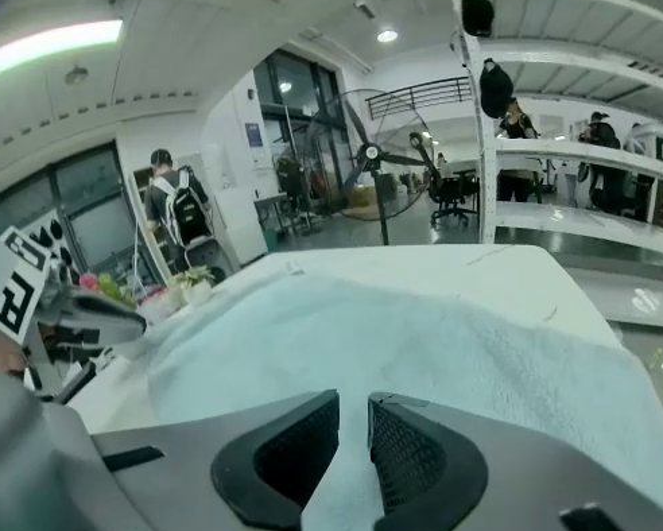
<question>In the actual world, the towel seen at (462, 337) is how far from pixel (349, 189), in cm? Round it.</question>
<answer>118 centimetres.</answer>
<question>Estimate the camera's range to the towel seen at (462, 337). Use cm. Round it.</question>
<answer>15 centimetres.</answer>
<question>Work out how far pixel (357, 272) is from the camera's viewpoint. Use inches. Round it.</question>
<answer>13 inches.</answer>
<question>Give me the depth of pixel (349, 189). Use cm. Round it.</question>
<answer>121 centimetres.</answer>
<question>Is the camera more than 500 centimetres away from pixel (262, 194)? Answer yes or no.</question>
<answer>No.</answer>
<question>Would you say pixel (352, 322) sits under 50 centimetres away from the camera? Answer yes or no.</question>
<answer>Yes.</answer>
